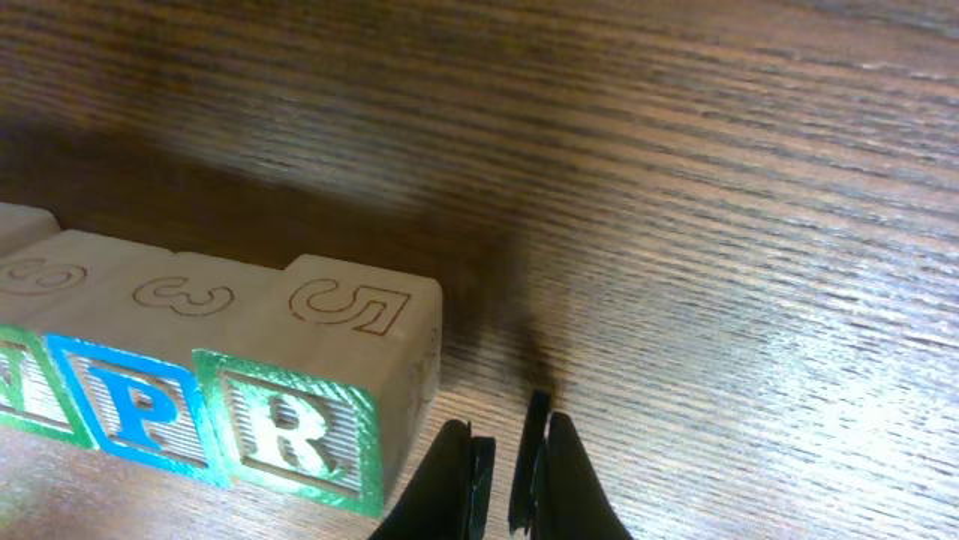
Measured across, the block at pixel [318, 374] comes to 36 millimetres.
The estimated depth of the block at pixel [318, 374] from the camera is 70 millimetres.
